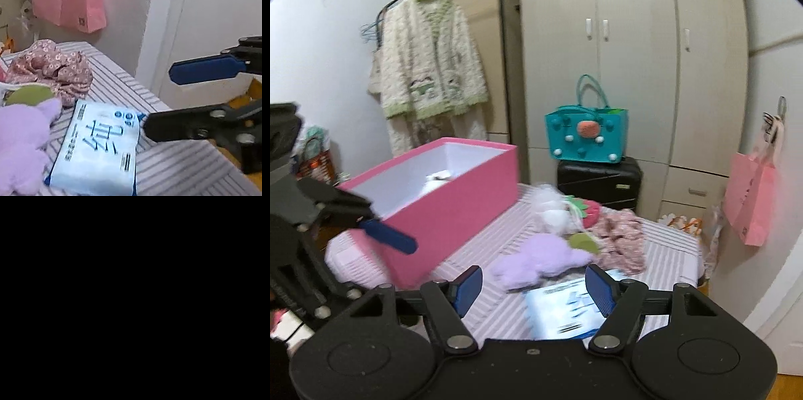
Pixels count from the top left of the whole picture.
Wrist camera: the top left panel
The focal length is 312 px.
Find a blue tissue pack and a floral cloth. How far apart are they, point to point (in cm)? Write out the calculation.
Blue tissue pack: at (96, 154), depth ≈ 29.8 cm
Floral cloth: at (53, 69), depth ≈ 35.5 cm
Gap in the image plane ≈ 10.6 cm
Depth gap = 35.5 − 29.8 = 5.7 cm
Total distance = √(gap in the image plane² + depth gap²) = √(10.6² + 5.7²) = 12.0 cm
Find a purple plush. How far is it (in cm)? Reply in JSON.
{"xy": [11, 149], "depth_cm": 27.3}
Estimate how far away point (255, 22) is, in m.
1.210
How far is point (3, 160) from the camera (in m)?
0.267
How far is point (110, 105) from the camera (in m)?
0.352
